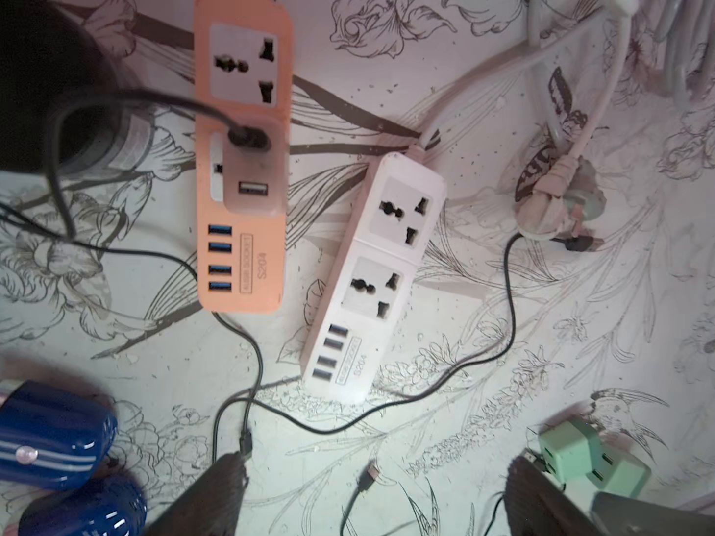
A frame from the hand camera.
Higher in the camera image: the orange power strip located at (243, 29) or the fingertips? the orange power strip located at (243, 29)
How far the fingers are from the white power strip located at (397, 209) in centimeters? 15.4
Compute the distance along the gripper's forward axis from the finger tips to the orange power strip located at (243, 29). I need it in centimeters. 14.5
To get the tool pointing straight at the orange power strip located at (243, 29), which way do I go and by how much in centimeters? left 6.8 and up 12.3
